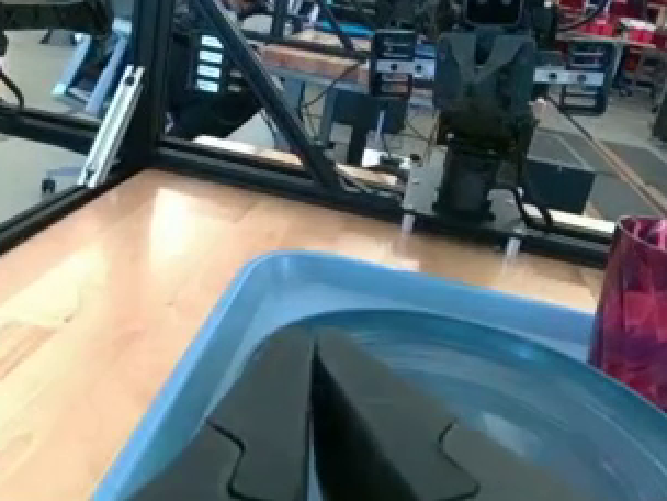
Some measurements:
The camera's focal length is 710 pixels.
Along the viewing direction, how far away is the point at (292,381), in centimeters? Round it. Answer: 9 centimeters.
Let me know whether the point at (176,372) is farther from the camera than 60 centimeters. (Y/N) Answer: N.
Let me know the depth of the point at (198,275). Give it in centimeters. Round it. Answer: 57 centimeters.
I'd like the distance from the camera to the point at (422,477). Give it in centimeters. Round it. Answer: 7 centimeters.
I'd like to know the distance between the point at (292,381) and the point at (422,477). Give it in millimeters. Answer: 26 millimeters.
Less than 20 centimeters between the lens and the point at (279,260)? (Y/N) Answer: N.
